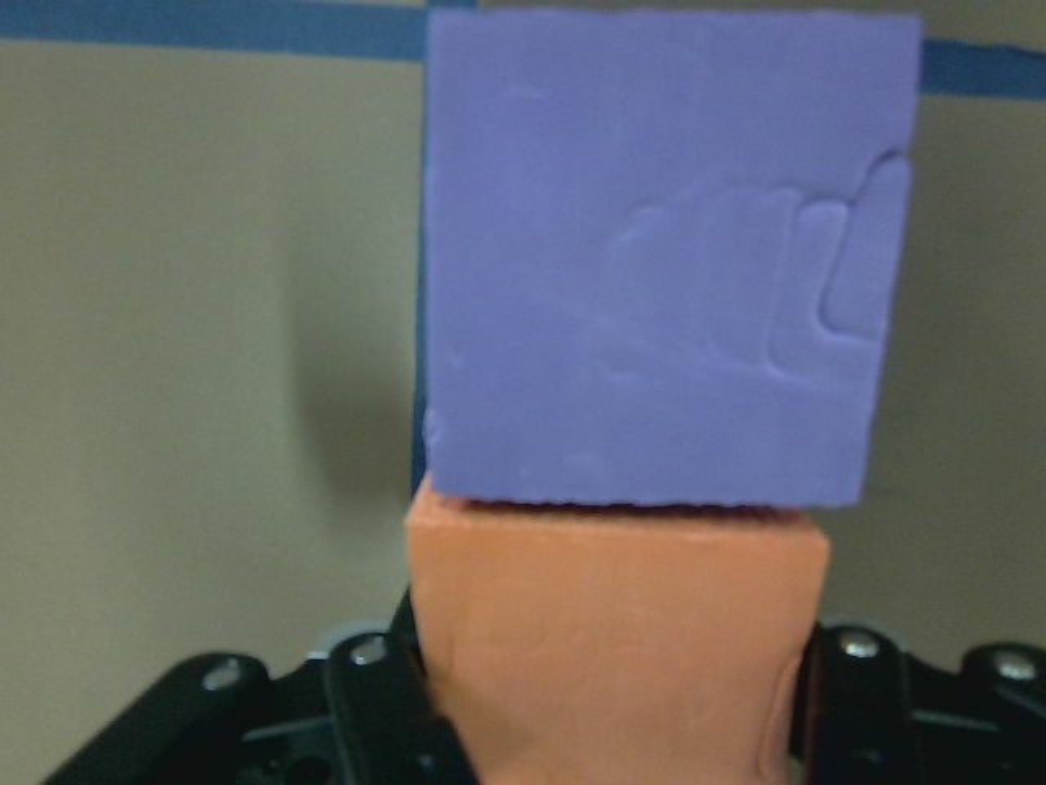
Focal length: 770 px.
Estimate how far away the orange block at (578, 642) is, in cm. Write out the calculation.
Actual size ≈ 5.3 cm
Edges: (418, 630), (798, 659)
Size in pixels = sqrt((798 - 418)^2 + (659 - 630)^2) = 381 px
Distance from the camera = focal length * actual size / size in pixels = 770 * 5.3 / 381 = 10.7 cm
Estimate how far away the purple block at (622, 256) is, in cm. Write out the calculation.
Actual size ≈ 5.9 cm
Edges: (426, 255), (897, 259)
Size in pixels = sqrt((897 - 426)^2 + (259 - 255)^2) = 471 px
Distance from the camera = focal length * actual size / size in pixels = 770 * 5.9 / 471 = 9.6 cm
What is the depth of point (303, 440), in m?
0.169
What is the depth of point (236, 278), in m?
0.161
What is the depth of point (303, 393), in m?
0.166
